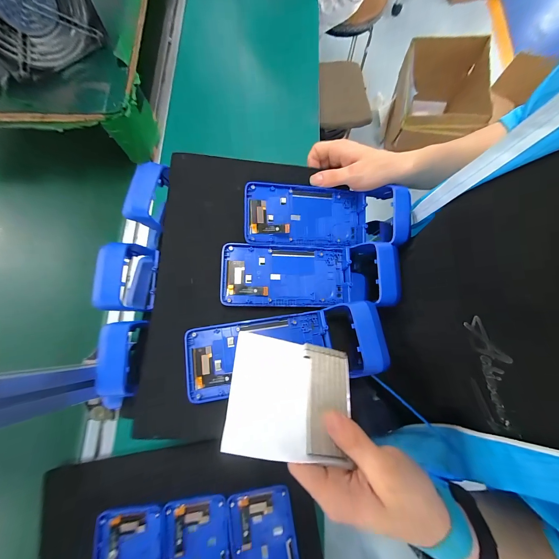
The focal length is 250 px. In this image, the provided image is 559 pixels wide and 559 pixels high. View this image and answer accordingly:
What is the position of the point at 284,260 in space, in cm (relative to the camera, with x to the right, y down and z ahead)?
(0.6, -2.6, 33.8)

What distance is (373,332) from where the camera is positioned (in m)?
0.279

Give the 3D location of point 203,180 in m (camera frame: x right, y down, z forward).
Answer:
(-0.104, -0.134, 0.342)

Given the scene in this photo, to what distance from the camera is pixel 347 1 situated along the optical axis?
89.0 centimetres

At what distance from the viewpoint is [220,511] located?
0.328 m

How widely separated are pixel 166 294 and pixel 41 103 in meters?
0.336

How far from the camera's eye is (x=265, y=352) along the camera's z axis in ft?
0.770

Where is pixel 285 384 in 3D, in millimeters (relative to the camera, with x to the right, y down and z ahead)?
(5, 95, 227)

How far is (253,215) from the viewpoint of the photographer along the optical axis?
0.331m

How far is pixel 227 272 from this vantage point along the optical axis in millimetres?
323

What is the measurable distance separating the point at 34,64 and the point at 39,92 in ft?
0.111

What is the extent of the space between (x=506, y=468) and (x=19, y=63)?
71.8cm

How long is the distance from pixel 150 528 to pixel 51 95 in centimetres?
61.8

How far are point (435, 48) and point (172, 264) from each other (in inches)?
58.33

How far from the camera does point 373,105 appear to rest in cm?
151.0

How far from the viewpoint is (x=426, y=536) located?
0.604ft

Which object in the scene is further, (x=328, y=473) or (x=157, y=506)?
(x=157, y=506)

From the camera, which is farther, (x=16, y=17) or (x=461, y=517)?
(x=16, y=17)

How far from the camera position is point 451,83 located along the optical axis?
4.057 ft

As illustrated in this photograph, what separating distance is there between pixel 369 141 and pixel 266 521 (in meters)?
1.633

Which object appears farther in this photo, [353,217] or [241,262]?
[353,217]
